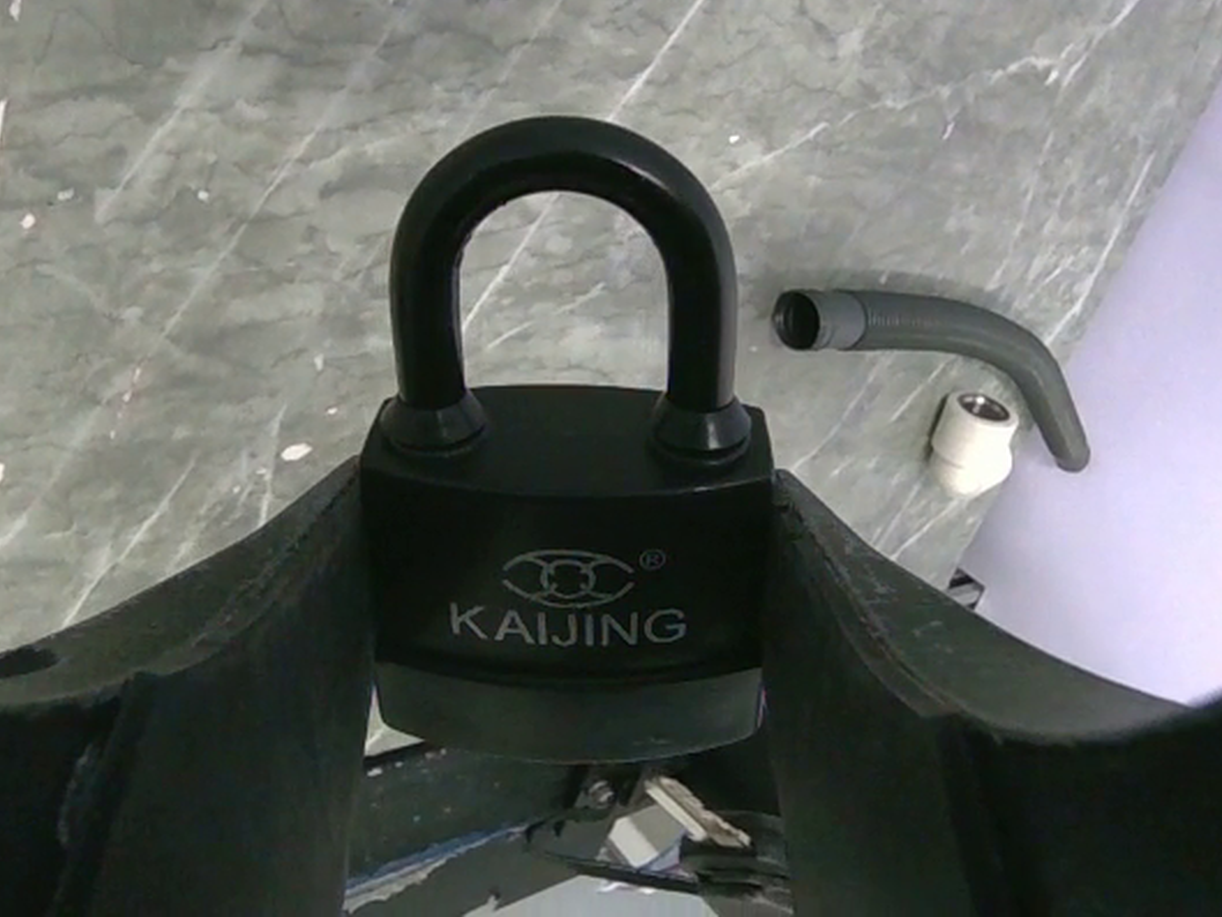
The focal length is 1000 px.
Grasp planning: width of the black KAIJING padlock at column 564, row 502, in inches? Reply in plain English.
The real-world width of the black KAIJING padlock at column 564, row 502 is close to 2.0 in.
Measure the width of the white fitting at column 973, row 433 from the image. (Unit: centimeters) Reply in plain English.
The white fitting at column 973, row 433 is approximately 4.0 cm in width.
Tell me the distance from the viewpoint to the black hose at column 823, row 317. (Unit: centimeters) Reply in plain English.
From the viewpoint of this photo, the black hose at column 823, row 317 is 38.0 cm away.
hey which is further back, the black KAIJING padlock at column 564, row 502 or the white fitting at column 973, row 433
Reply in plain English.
In this photo, of the black KAIJING padlock at column 564, row 502 and the white fitting at column 973, row 433, the more distant one is the white fitting.
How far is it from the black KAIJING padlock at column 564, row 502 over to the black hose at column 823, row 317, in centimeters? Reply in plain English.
The distance separating the black KAIJING padlock at column 564, row 502 and the black hose at column 823, row 317 is roughly 27.4 cm.
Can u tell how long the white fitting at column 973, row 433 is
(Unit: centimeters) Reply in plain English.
Measured end to end, the white fitting at column 973, row 433 is approximately 5.7 cm.
